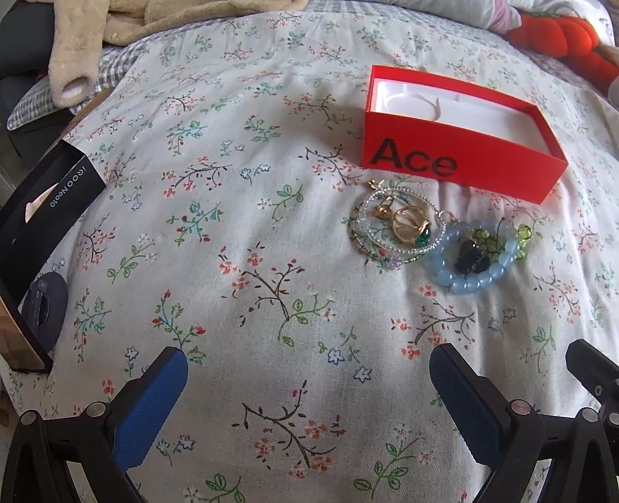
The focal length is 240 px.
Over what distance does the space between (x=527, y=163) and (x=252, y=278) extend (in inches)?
8.99

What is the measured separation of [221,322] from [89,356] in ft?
0.346

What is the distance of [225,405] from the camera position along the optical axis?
135mm

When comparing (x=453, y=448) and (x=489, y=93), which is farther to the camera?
(x=489, y=93)

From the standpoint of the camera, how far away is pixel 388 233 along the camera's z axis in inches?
7.66

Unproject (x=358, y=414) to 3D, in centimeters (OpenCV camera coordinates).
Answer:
(2.5, 8.1, 13.3)

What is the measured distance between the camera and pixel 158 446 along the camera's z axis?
0.119 metres

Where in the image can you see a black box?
(42, 209)

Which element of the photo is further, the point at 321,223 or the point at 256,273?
the point at 321,223

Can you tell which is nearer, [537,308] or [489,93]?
[537,308]

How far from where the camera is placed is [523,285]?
0.160m

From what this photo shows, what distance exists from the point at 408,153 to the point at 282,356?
0.573 feet

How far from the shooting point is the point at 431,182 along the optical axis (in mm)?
219

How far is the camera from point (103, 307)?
0.539 ft

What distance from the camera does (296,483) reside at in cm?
11.4

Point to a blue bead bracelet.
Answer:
(470, 280)

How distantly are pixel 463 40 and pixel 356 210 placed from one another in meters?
0.457

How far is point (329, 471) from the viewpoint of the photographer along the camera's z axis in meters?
0.117

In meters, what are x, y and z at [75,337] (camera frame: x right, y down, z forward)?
(-0.175, 0.058, 0.152)
